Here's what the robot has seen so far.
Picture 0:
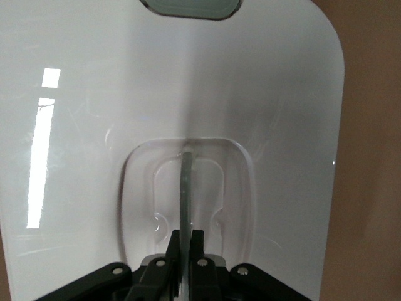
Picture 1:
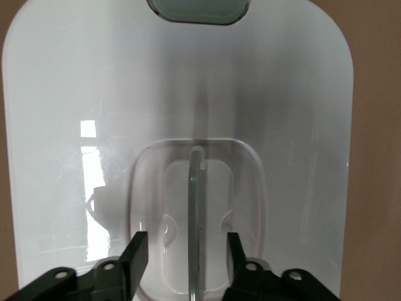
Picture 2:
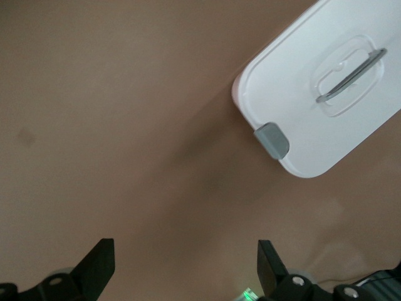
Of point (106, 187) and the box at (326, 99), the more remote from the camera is point (106, 187).
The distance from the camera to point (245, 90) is 368 millimetres.
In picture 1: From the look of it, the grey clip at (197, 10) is 153 millimetres from the camera.
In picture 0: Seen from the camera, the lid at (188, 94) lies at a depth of 190 millimetres.
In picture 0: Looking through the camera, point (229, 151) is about 202 millimetres away.
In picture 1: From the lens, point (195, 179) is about 164 millimetres away.
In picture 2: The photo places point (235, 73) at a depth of 501 millimetres.
